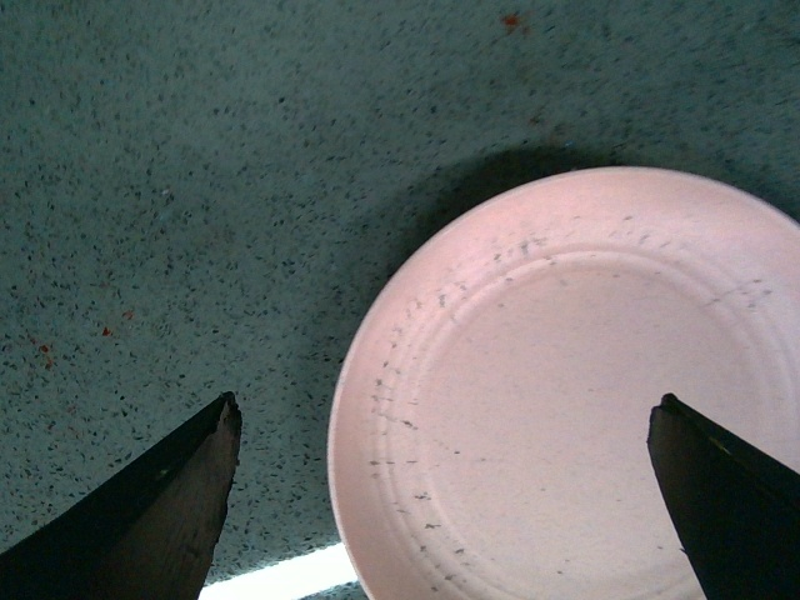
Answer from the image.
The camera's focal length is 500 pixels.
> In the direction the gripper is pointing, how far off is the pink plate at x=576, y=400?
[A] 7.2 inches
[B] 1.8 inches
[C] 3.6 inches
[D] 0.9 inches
[C] 3.6 inches
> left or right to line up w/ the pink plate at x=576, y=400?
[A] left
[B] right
[B] right
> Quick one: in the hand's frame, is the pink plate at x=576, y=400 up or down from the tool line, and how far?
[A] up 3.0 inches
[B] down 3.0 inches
[B] down 3.0 inches
